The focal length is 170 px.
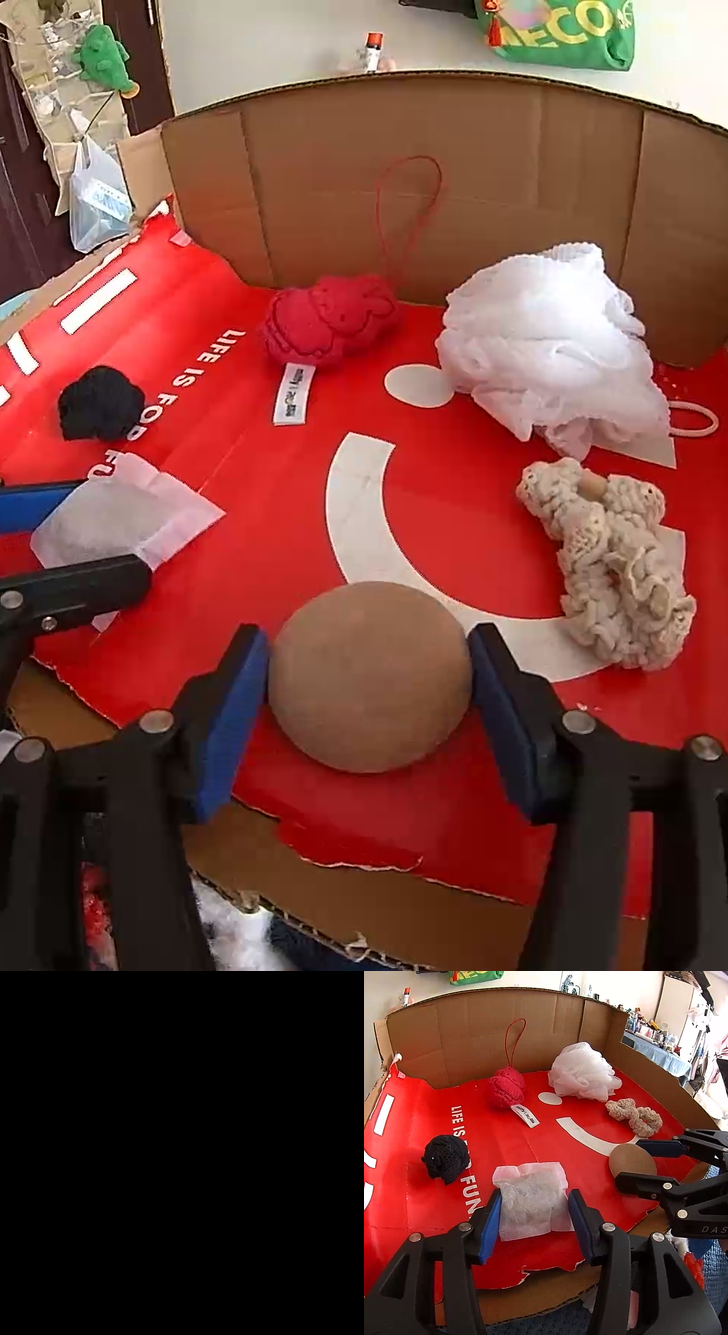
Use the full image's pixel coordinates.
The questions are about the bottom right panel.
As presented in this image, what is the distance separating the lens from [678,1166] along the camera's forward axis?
0.168m

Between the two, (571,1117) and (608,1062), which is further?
(608,1062)

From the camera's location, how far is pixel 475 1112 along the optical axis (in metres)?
0.182

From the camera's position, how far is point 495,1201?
101mm

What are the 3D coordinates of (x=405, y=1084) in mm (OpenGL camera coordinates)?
(-175, 85, -151)

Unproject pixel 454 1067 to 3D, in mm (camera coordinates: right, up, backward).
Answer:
(-125, 118, -193)

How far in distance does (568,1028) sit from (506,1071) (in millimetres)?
135

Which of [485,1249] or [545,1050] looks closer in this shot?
[485,1249]

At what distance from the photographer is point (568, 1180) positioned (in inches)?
5.60

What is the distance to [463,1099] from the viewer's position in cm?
19.8

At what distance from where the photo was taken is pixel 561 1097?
22.3cm

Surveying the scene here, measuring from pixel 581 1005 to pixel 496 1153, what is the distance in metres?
0.253

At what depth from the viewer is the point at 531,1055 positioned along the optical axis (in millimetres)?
234

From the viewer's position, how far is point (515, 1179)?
4.86 inches

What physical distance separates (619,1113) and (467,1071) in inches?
8.40

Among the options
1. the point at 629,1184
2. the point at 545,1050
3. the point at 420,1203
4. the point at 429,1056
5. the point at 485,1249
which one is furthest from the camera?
the point at 545,1050

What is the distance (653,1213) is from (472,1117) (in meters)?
0.204
